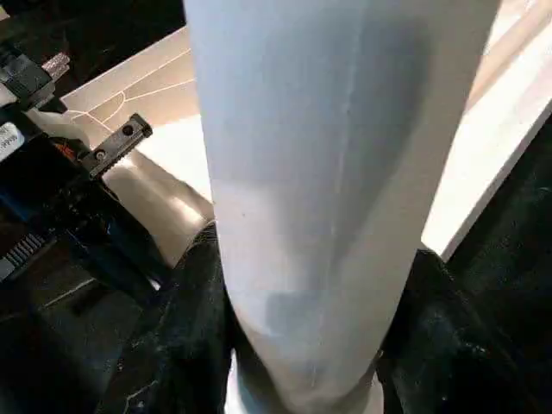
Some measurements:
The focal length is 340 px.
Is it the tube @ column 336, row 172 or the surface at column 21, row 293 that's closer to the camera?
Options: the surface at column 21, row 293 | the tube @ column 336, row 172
the tube @ column 336, row 172
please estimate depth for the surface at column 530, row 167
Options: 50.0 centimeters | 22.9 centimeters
22.9 centimeters
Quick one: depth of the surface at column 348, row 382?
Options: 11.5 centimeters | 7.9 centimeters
7.9 centimeters
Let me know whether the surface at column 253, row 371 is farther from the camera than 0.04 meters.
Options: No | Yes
Yes
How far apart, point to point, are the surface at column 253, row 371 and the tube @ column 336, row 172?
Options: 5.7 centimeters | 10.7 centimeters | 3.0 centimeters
5.7 centimeters
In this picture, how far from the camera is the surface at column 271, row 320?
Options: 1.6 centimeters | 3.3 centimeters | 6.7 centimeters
6.7 centimeters
